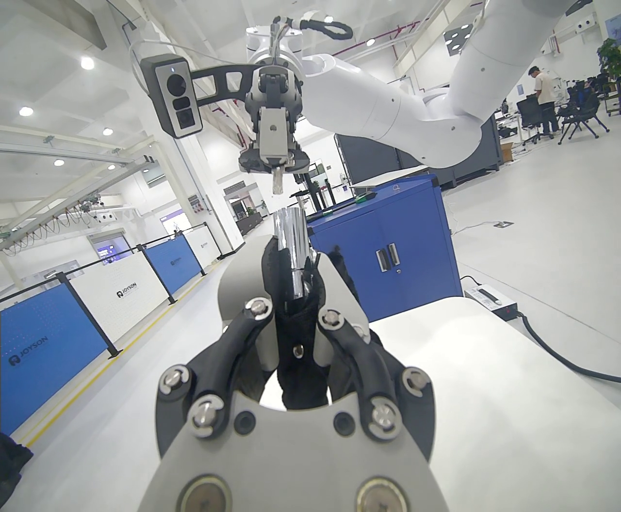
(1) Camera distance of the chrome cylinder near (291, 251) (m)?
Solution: Its depth is about 0.12 m.
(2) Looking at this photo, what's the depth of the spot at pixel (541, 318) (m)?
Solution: Close to 1.07 m.
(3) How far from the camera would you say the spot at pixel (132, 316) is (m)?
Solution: The spot at pixel (132, 316) sits about 3.27 m away.
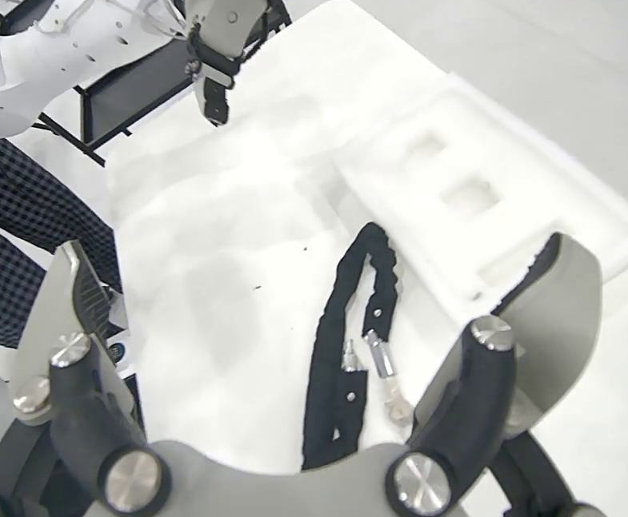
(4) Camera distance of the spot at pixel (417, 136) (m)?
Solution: Its depth is about 0.49 m.
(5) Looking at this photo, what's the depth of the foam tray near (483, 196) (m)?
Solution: Close to 0.44 m.
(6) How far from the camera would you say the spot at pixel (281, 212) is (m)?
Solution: The spot at pixel (281, 212) sits about 0.56 m away.
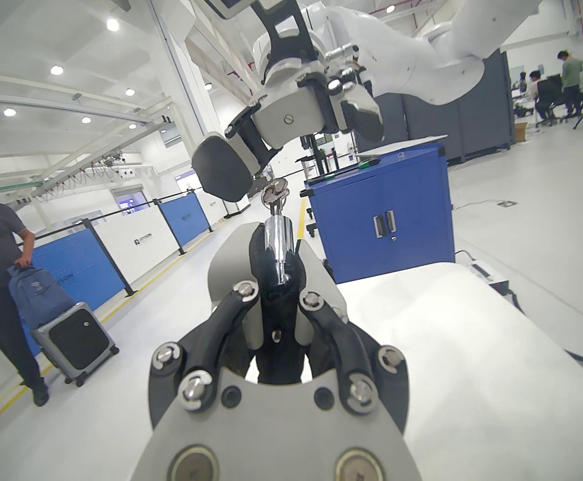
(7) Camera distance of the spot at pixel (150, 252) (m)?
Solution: Its depth is about 3.62 m.
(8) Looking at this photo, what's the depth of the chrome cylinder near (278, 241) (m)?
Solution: Close to 0.13 m.
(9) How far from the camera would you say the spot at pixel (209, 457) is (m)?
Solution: The spot at pixel (209, 457) sits about 0.05 m away.
